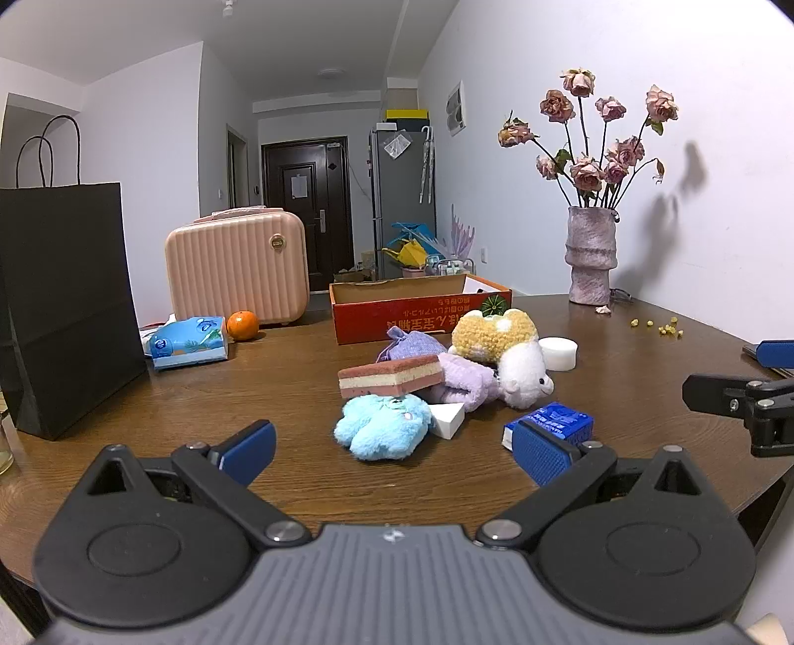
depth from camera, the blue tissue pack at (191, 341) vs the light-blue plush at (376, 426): farther
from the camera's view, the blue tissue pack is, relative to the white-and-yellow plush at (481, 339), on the left.
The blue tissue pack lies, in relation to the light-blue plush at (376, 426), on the left side of it in the image.
